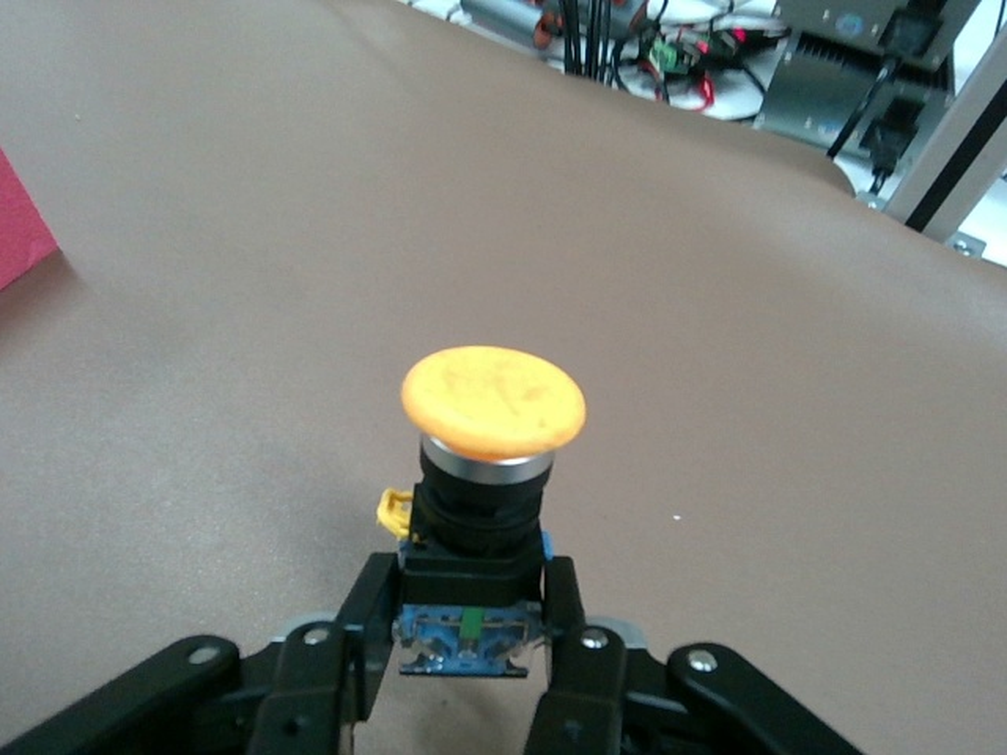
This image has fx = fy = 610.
1. How much distance separates the camera from the orange cap at x=493, y=400 (centimetres)?
Somewhere near 11.7 cm.
2. How wide is the orange cap at x=493, y=400 where the fingers would close on it (centimetres)?
Roughly 3.6 cm.
